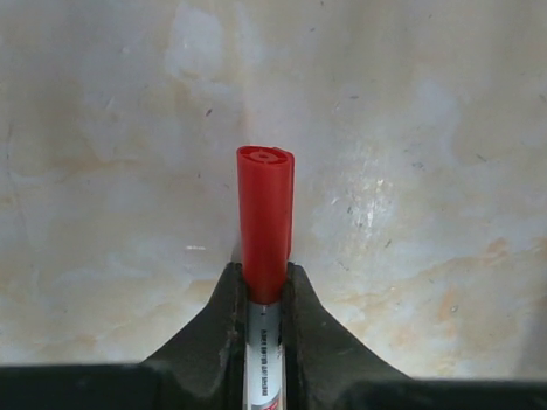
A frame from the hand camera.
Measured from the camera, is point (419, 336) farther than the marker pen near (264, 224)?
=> Yes
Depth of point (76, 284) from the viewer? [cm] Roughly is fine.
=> Estimated at 15 centimeters.
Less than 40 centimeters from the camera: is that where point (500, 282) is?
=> Yes
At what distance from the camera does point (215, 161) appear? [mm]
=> About 135 millimeters from the camera.
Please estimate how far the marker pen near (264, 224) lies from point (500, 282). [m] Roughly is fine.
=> 0.10 meters or so.
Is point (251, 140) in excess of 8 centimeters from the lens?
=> Yes
